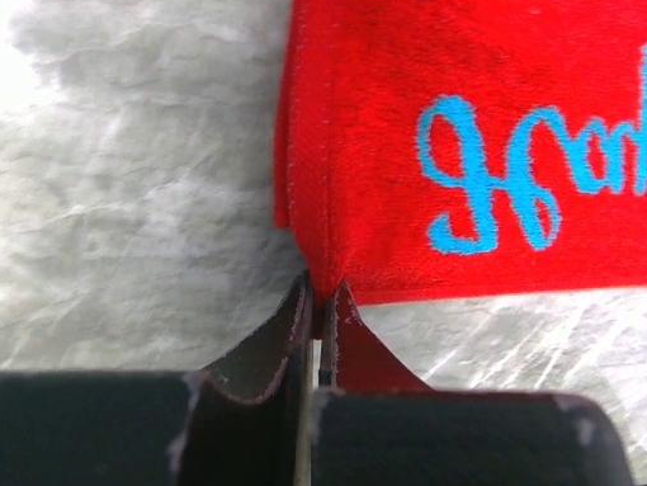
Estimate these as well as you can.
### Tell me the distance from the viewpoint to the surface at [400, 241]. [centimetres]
14.8 centimetres

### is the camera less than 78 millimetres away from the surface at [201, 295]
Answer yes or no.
no

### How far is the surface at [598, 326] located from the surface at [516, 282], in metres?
0.078 metres

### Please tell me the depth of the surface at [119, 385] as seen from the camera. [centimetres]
3.5 centimetres

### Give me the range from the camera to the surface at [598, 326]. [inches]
8.8 inches

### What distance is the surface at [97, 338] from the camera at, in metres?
0.139 metres

